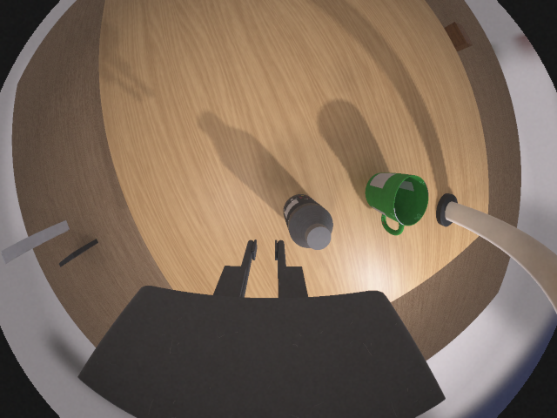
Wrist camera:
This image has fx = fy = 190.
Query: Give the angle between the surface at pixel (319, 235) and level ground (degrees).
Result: approx. 0°
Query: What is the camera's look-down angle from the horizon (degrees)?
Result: approx. 76°
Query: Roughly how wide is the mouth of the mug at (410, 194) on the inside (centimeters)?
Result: approx. 8.2 centimeters
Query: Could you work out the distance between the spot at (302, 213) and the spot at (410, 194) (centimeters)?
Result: approx. 23.3 centimeters
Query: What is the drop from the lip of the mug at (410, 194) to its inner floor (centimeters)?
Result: approx. 9.2 centimeters
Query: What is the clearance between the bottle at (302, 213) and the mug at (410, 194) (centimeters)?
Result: approx. 10.1 centimeters
